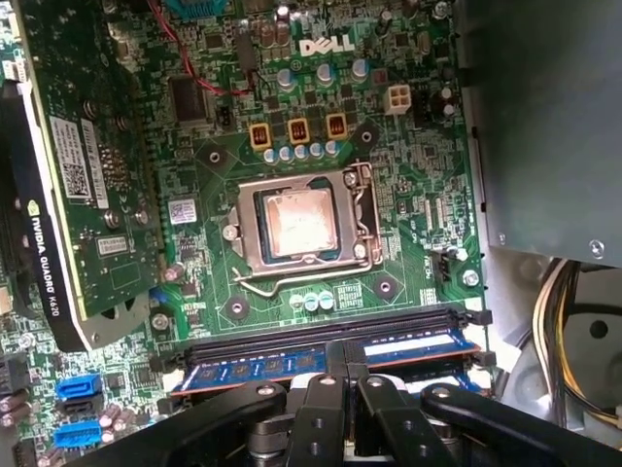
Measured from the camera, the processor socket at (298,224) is 185 mm away.
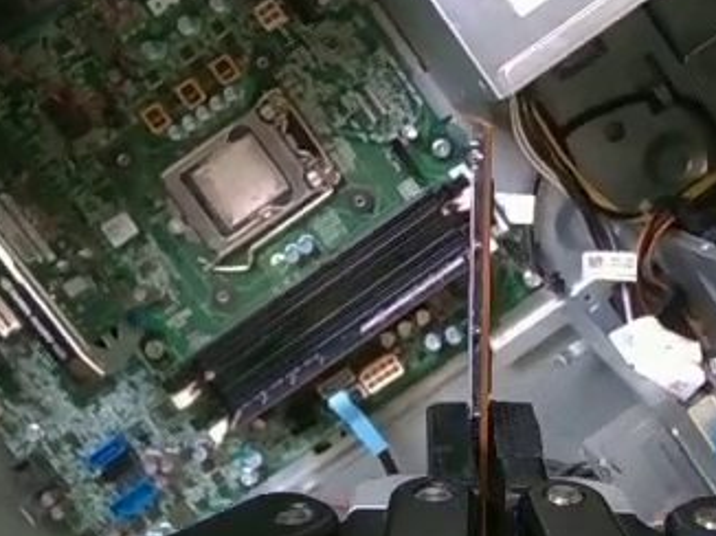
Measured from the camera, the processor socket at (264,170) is 382 mm away.
